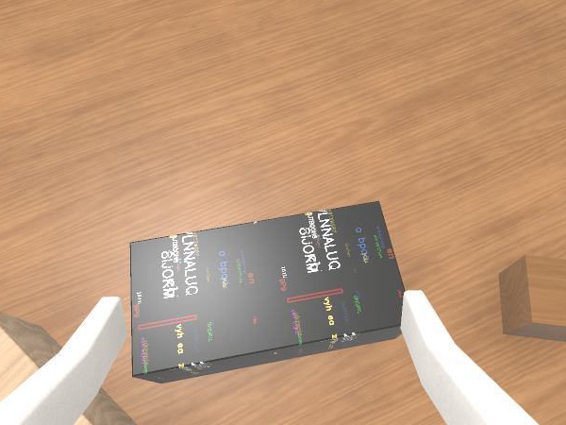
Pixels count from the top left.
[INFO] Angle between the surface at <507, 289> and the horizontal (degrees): 90
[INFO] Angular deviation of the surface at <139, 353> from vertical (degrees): 90
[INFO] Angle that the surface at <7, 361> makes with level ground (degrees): 0
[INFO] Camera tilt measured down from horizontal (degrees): 66
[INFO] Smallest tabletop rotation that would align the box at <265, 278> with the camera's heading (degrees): 85
